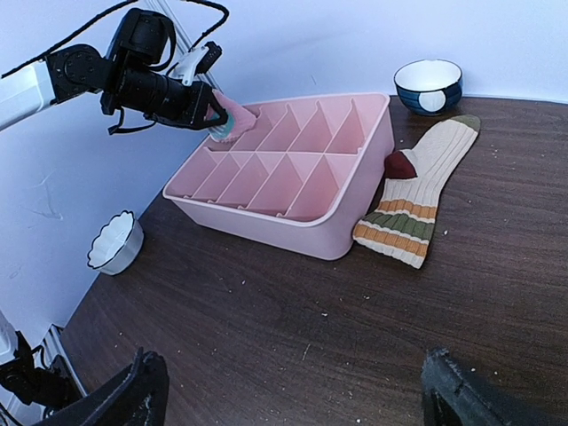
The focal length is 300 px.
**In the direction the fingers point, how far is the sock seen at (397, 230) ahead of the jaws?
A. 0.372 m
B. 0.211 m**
B

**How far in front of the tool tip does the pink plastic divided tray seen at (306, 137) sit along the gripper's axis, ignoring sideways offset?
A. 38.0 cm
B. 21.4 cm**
A

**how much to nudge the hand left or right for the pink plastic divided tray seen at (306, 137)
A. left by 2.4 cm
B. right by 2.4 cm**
B

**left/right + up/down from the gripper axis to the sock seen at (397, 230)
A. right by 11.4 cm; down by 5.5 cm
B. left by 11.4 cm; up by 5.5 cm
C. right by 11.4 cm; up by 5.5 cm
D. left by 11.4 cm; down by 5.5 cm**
A

